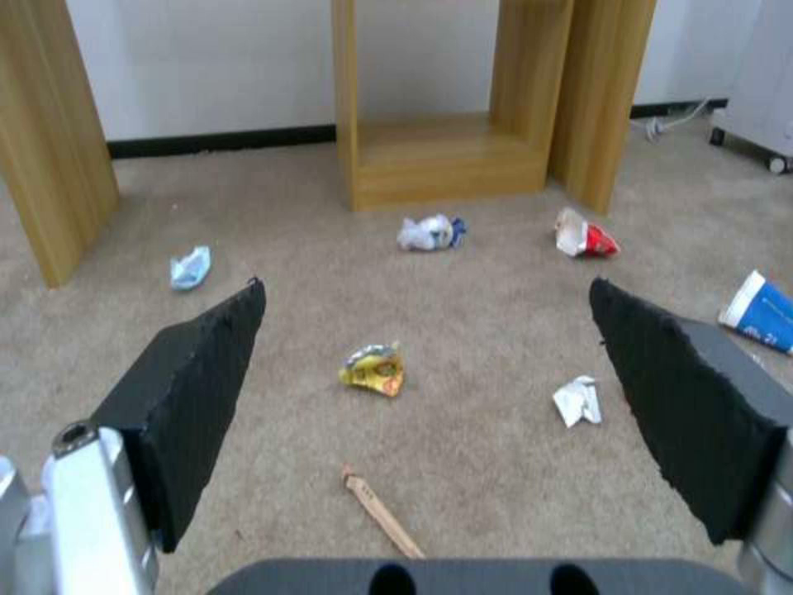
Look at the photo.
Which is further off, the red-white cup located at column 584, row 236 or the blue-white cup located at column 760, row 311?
red-white cup

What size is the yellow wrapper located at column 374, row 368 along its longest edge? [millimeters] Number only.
105

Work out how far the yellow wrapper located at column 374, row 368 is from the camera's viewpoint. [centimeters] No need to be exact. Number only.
63

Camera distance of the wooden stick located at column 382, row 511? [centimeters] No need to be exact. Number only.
48

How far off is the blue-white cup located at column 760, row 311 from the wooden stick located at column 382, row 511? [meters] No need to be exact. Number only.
0.74

